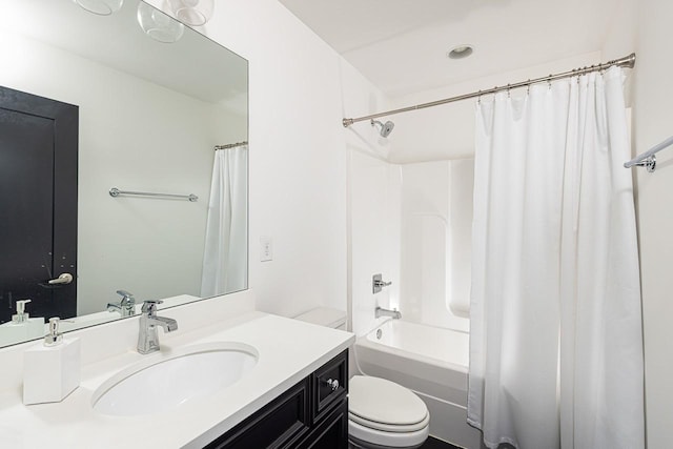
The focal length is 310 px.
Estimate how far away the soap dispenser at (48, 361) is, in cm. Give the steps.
Edges: (51, 317), (51, 403)
Physical size ~ 19.0 cm
Apparent size = 403 - 317 = 86 px
Distance = focal length * physical size / apparent size = 310 * 19.0 / 86 = 68.5 cm
